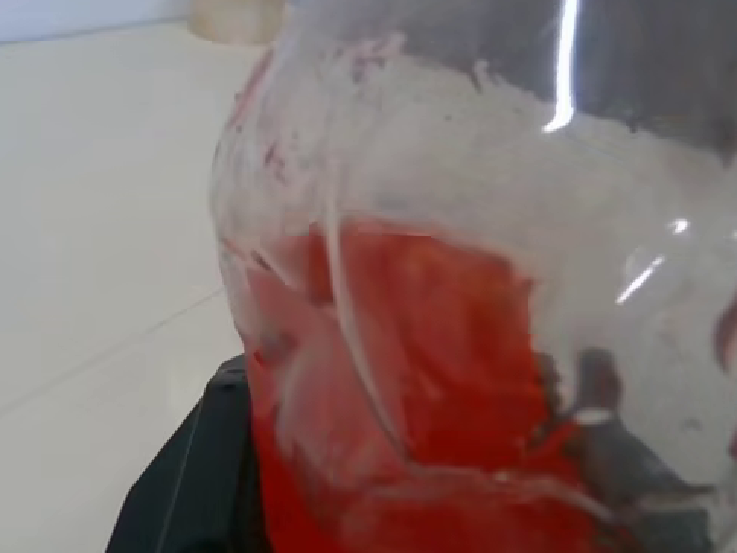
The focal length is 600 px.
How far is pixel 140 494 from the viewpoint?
6.3 cm

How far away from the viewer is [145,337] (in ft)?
0.849

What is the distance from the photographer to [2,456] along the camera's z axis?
0.659ft

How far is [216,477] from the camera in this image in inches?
2.49

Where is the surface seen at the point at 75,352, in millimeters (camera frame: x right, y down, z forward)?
(-125, 32, 246)

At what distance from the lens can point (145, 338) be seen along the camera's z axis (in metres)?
0.258

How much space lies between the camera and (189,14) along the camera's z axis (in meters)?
0.679

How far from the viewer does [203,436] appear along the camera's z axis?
69 mm

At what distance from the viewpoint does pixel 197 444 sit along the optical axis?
0.068 metres

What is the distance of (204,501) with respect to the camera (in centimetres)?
6.0
